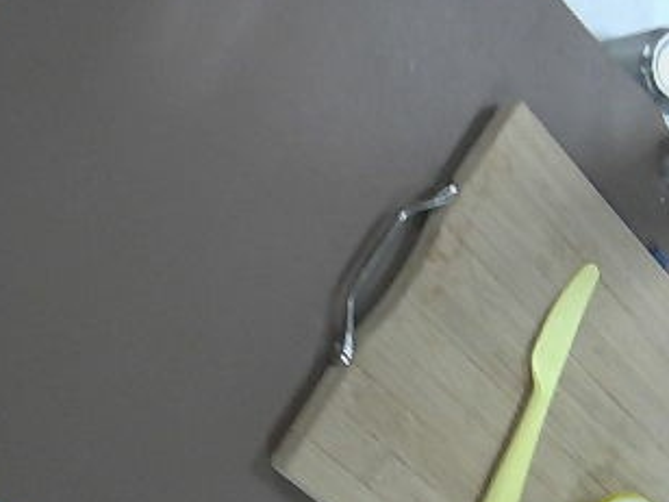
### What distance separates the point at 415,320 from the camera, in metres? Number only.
0.537

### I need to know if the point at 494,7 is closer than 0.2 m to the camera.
no

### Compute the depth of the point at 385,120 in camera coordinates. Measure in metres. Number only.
0.546

